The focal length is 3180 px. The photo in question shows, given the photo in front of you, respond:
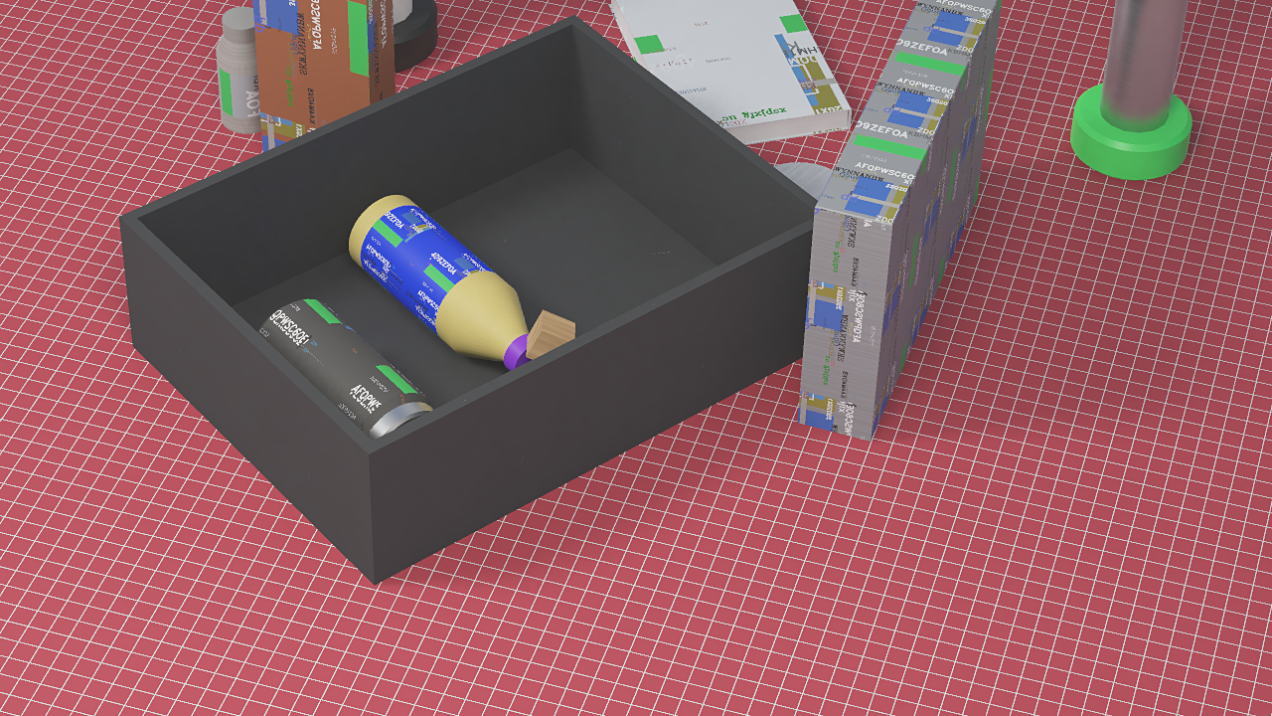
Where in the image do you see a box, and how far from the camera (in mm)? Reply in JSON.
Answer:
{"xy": [895, 213], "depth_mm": 2104}

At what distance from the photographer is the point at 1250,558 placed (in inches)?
84.65

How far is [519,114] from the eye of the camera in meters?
2.402

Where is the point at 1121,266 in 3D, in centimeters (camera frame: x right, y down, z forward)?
(36.3, -6.9, 237.7)

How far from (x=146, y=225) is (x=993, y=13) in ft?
2.039

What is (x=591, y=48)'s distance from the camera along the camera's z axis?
2.376 metres

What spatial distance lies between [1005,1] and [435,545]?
2.578ft

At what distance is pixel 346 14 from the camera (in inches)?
91.27

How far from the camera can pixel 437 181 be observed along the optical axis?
2.383 meters

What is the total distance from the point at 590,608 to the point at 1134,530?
379mm

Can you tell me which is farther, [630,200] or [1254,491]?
[630,200]

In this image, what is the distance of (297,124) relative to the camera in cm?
240.9

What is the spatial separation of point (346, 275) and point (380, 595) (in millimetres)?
325

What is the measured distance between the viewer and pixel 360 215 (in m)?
2.348

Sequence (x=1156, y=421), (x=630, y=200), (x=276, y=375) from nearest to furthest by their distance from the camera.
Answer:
(x=276, y=375), (x=1156, y=421), (x=630, y=200)

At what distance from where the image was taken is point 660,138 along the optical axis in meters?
2.351

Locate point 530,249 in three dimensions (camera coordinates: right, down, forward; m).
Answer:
(-0.079, -0.081, 2.369)

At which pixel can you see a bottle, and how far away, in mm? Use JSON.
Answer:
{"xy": [440, 281], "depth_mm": 2253}

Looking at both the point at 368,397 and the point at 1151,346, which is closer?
the point at 368,397
